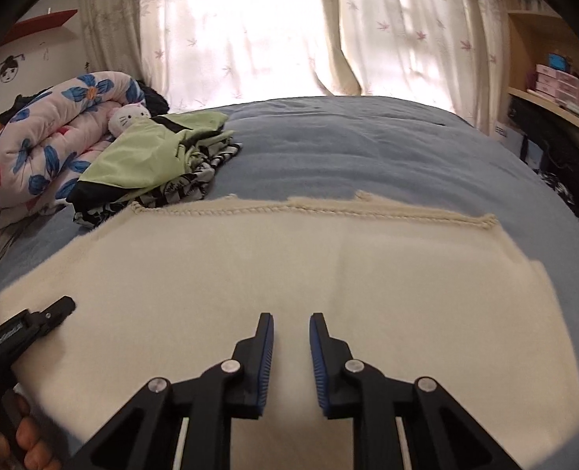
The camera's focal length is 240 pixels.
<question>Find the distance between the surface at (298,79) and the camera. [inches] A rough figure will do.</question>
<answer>38 inches.</answer>
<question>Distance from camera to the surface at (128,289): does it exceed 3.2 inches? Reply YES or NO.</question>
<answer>YES.</answer>
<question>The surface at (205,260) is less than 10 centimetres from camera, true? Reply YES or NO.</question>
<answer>NO.</answer>
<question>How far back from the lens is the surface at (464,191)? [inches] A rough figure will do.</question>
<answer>13 inches.</answer>
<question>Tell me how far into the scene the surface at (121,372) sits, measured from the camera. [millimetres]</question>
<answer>125 millimetres.</answer>
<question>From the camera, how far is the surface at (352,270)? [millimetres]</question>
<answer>180 millimetres.</answer>
